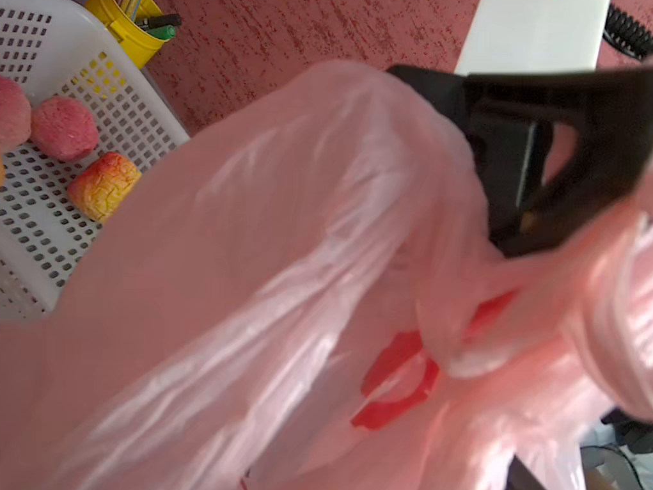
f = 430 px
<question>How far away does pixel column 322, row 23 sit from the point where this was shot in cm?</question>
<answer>69.4 cm</answer>
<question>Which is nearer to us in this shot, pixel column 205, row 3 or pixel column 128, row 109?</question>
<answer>Pixel column 128, row 109</answer>
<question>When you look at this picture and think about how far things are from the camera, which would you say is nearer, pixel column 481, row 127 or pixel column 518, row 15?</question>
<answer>Pixel column 481, row 127</answer>
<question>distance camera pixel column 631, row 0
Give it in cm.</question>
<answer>57.0 cm</answer>
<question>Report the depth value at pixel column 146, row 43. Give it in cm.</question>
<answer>54.4 cm</answer>
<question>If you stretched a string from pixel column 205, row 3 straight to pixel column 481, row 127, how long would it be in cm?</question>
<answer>76.5 cm</answer>
